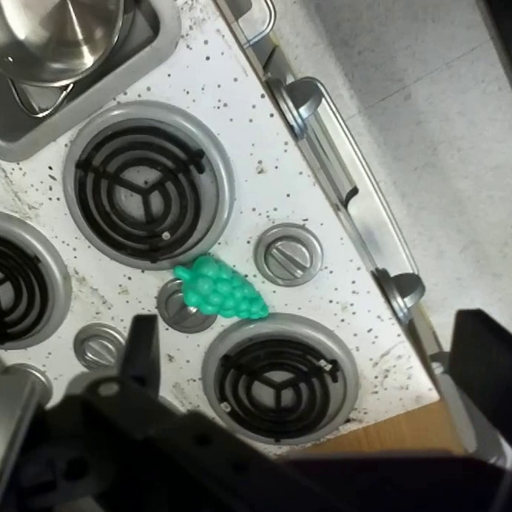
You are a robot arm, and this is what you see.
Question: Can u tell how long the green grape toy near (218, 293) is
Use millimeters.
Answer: roughly 85 millimeters

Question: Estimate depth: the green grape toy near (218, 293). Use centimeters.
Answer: roughly 42 centimeters

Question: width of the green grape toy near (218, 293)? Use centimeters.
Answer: roughly 4 centimeters

